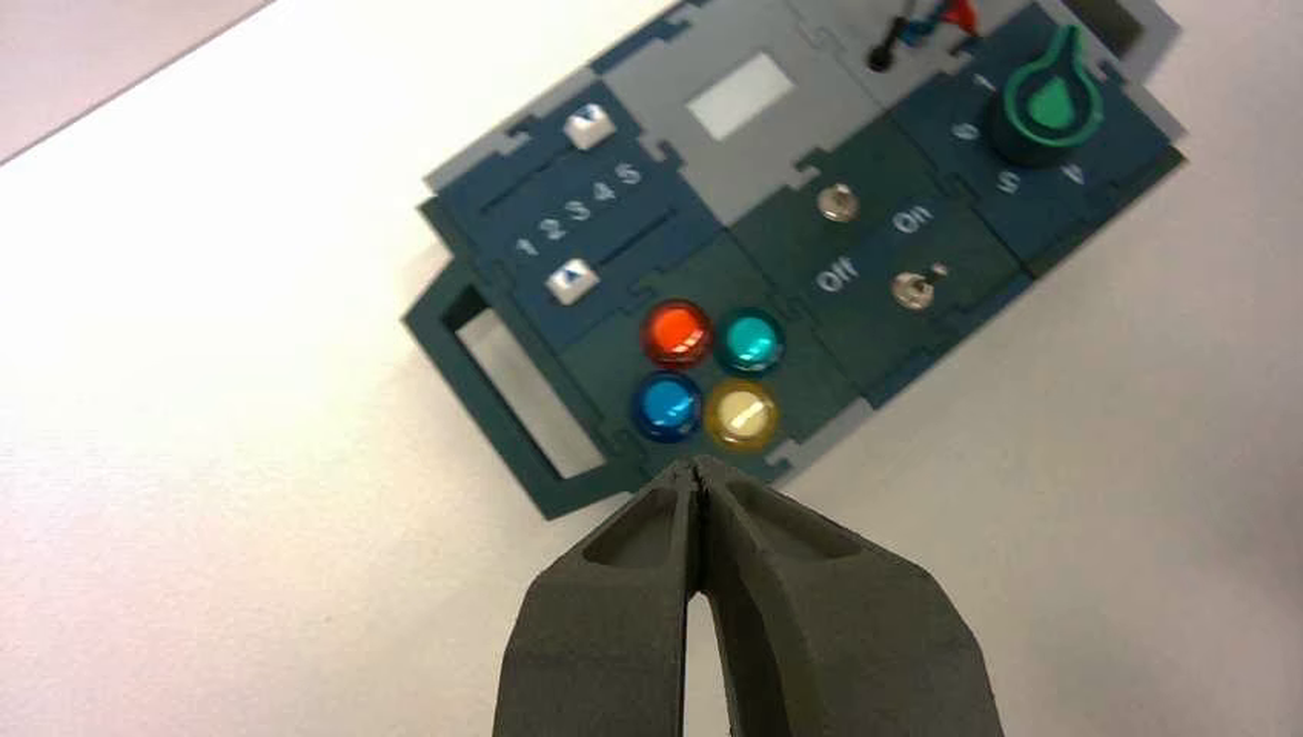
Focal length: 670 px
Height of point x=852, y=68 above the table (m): 0.09
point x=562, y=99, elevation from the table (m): 0.09
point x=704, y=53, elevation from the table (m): 0.09
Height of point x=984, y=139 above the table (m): 0.09
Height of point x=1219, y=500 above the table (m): 0.00
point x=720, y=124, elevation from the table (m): 0.09
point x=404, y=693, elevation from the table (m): 0.00
